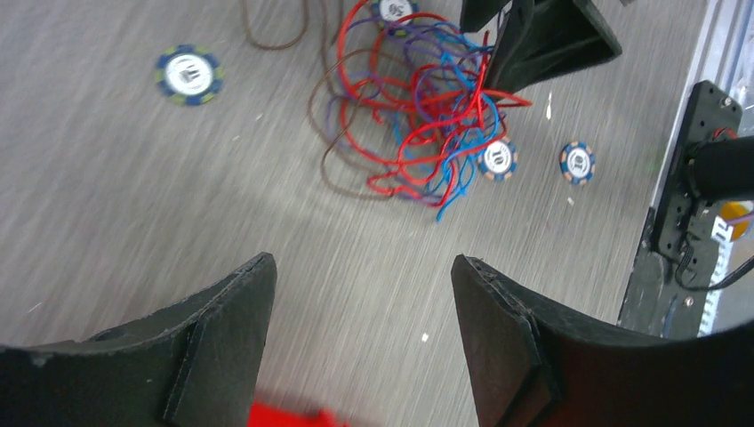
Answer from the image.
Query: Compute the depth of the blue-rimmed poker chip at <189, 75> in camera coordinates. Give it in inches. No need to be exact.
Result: The depth is 10 in.
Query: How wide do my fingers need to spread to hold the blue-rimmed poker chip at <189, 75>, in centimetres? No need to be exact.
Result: roughly 4 cm
